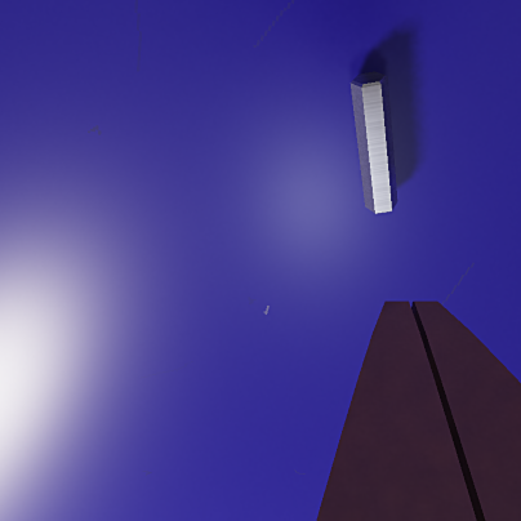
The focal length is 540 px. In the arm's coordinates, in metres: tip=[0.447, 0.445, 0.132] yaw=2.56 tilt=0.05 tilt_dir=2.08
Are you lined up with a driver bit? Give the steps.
Driver bit: pixel (374, 141)
Where the gripper would land: (373, 186)
Offset right in the image ≈ 0.000 m
Offset up in the image ≈ 0.011 m
Image right, in the arm's axes = (cos(yaw), sin(yaw)) = (cos(2.56), sin(2.56)) = (-0.836, 0.549)
Image up, in the arm's axes = (-sin(yaw), cos(yaw)) = (-0.549, -0.836)
Move = offset right × image right + offset up × image up = 0.000 × (-0.836, 0.549) + 0.011 × (-0.549, -0.836) = (-0.006, -0.009) m
Goal = tip + move = (0.447, 0.445) + (-0.006, -0.009) = (0.441, 0.436) m
Distance to move = √((-0.006)² + (-0.009)²) = 0.011 m
Lined up (within 0.02 m)? 0.011 < 0.02, so yes
